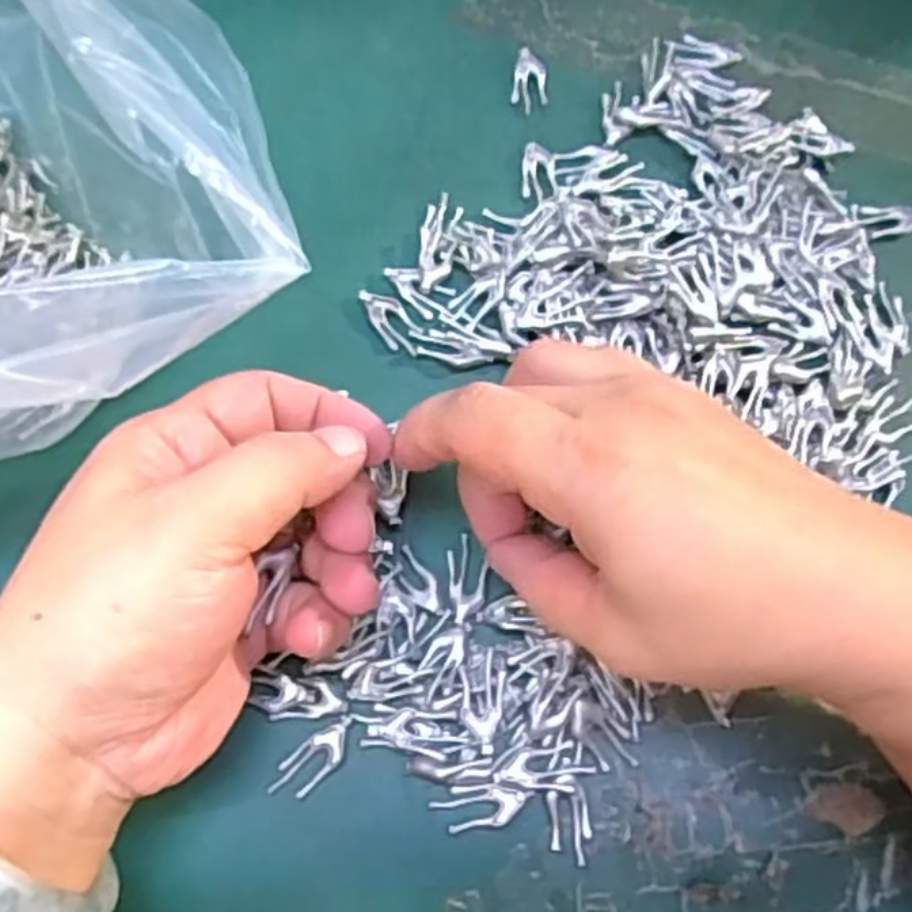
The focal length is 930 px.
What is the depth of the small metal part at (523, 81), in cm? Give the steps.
Opposite edges: (534, 54), (526, 114)
Real size ~ 2.3 cm
Size in pixels = sqrt((534 - 526)**2 + (114 - 54)**2) = 61 px
Distance = focal length * real size / size in pixels = 930 * 2.3 / 61 = 35.1 cm
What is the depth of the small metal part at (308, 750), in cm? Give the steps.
Opposite edges: (268, 793), (351, 719)
Real size ~ 3.1 cm
Size in pixels = sqrt((351 - 268)**2 + (793 - 719)**2) = 111 px
Distance = focal length * real size / size in pixels = 930 * 3.1 / 111 = 26.0 cm
